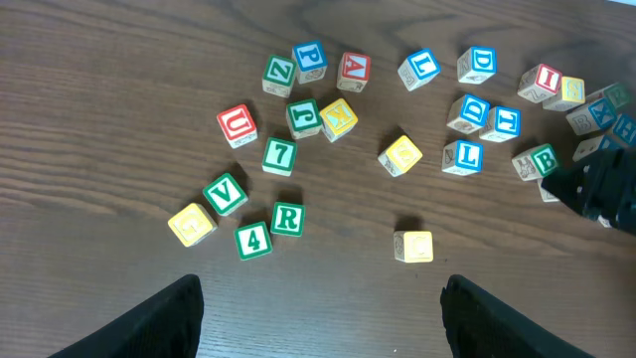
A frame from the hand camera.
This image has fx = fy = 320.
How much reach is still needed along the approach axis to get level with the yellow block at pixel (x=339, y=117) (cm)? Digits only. 25.5
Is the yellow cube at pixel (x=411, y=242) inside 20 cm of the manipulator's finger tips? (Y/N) N.
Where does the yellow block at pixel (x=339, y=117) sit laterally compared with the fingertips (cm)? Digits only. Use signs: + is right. +2.0
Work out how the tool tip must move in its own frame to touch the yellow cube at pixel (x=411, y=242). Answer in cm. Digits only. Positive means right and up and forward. +9.2, -12.7, +19.3
